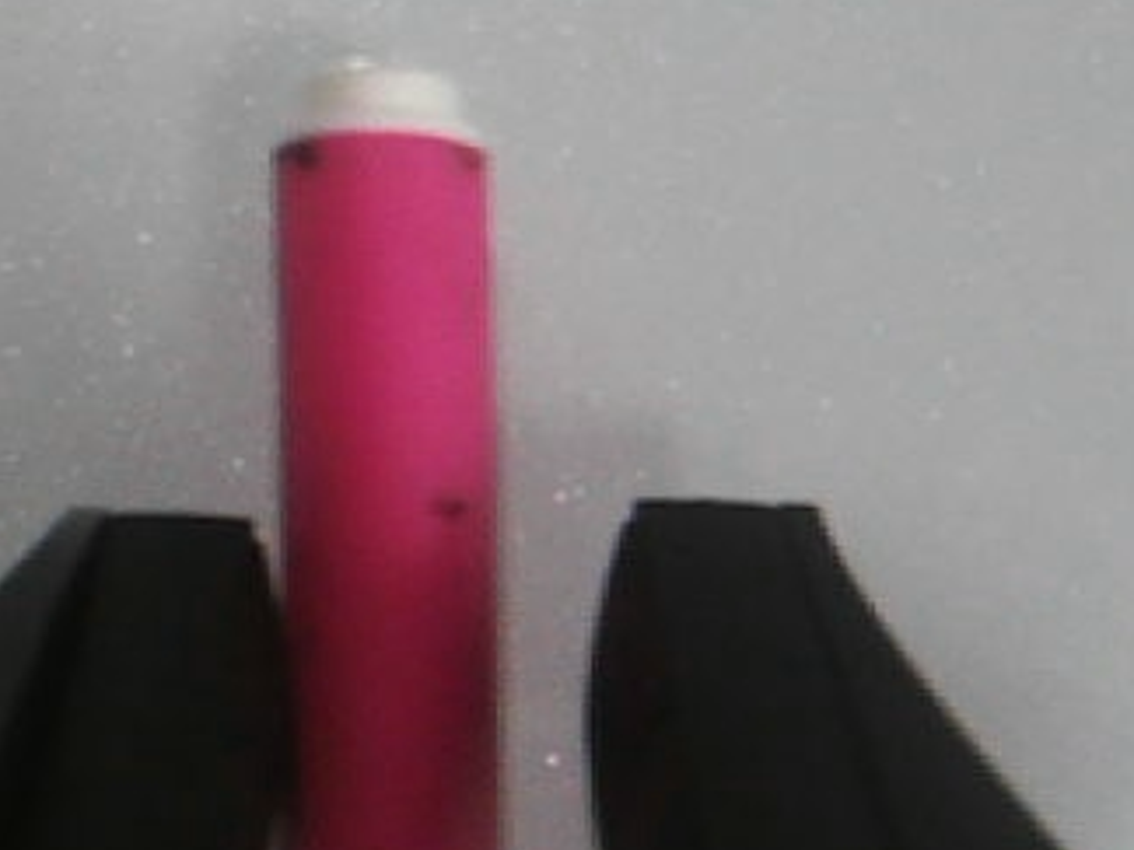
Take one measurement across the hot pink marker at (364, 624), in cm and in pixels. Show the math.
Real size ≈ 1.3 cm
Opposite edges: (288, 625), (498, 623)
Size in pixels = sqrt((498 - 288)^2 + (625 - 623)^2) = 210 px
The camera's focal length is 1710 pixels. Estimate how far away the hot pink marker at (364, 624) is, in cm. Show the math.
Distance from the camera = focal length * real size / size in pixels = 1710 * 1.3 / 210 = 10.6 cm
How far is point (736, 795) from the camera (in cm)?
8.5
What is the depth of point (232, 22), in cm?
12.8
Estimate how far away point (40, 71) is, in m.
0.128
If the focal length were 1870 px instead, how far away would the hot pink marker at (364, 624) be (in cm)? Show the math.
Distance from the camera = focal length * real size / size in pixels = 1870 * 1.3 / 210 = 11.6 cm
